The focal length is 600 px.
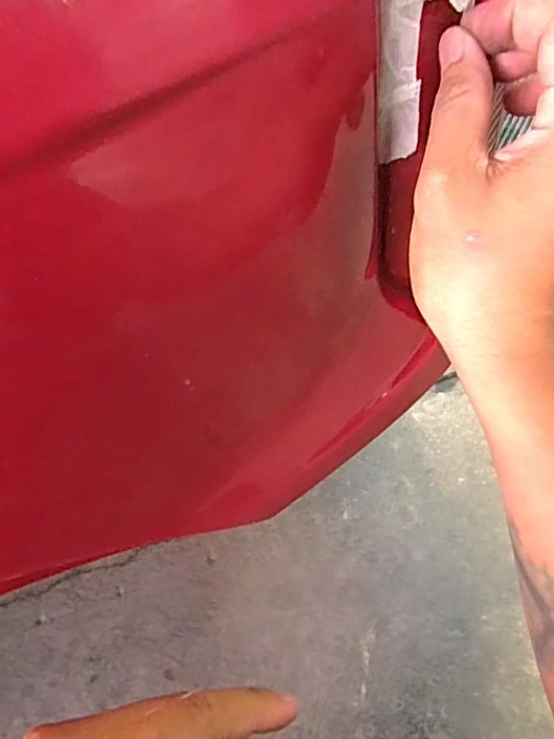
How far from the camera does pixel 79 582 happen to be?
788 mm

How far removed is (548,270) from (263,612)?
2.016ft

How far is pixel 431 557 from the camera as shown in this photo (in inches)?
28.34

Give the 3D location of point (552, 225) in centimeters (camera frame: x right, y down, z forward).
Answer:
(9.7, -4.9, 20.6)

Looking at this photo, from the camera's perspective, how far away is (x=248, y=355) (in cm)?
35.7

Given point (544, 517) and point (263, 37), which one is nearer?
point (263, 37)

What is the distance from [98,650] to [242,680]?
19.1 centimetres

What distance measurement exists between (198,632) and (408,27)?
2.208 feet

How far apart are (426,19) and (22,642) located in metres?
0.791

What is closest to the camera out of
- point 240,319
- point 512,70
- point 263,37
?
point 263,37

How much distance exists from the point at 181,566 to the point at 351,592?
227 mm

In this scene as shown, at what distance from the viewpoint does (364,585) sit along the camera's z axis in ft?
2.341

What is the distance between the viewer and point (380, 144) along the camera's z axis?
284 mm

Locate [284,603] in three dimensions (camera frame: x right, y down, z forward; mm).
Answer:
(10, 291, 716)

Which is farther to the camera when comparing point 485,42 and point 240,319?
point 240,319

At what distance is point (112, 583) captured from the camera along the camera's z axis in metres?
0.780

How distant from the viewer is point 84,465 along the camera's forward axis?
0.340 m

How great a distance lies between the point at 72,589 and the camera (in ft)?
2.568

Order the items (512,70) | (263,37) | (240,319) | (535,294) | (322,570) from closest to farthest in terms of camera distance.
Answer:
(263,37) < (535,294) < (512,70) < (240,319) < (322,570)

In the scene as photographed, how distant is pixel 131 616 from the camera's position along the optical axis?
748mm

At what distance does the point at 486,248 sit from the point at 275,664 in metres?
0.594

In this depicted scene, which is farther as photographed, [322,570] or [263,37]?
[322,570]

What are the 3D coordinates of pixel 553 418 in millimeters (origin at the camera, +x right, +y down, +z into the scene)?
(107, 20, 221)
